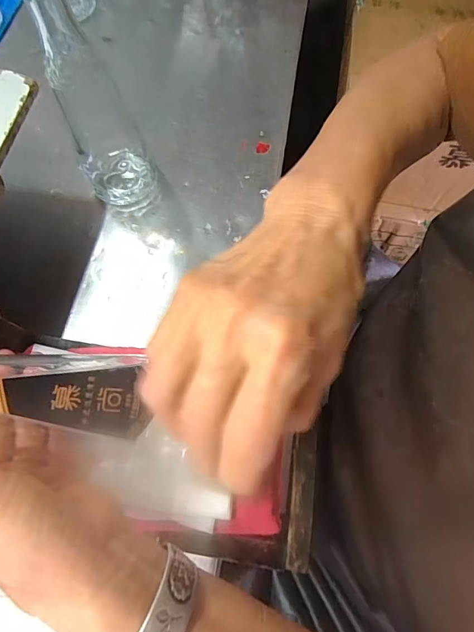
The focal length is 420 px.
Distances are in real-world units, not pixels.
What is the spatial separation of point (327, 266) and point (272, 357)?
0.051 metres

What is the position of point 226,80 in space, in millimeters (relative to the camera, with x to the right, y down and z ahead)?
(-13, -272, 441)

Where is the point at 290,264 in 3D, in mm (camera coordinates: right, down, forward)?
(22, -25, 178)

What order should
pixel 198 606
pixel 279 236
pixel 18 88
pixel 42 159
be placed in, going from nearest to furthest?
pixel 279 236 → pixel 198 606 → pixel 18 88 → pixel 42 159

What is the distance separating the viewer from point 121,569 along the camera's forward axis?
0.202 m

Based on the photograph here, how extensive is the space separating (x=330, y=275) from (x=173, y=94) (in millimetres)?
357

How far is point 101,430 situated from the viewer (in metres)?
0.224

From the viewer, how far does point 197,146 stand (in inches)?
16.53

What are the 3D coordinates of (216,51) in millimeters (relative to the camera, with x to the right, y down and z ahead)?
(-25, -321, 459)

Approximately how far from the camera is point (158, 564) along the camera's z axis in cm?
21.6

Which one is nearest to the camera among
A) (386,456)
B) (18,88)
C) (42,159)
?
(386,456)

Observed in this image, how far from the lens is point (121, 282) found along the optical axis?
0.386m

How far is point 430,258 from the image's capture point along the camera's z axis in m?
0.257

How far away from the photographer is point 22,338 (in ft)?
1.040

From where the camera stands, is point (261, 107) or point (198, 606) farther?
point (261, 107)

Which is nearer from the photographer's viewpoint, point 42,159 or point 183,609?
point 183,609

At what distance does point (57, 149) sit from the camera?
1.344 ft

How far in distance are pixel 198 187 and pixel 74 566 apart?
32.3 cm

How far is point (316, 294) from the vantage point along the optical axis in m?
0.171

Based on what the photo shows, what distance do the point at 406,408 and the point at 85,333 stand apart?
0.267 m

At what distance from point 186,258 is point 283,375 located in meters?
0.247

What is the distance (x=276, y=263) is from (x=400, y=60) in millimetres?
205

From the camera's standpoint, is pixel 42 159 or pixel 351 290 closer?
pixel 351 290
